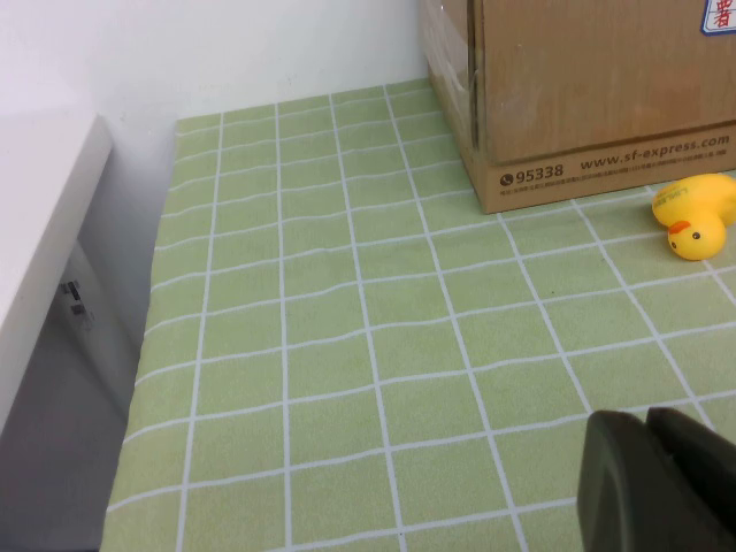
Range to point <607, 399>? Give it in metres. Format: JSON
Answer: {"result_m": 0.366}
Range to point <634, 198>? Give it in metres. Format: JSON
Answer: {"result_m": 0.494}
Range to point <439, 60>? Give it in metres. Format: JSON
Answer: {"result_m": 0.570}
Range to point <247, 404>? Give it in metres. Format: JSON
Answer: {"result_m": 0.396}
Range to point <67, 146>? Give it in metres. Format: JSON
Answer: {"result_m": 0.616}
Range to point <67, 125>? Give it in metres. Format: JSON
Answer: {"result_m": 0.648}
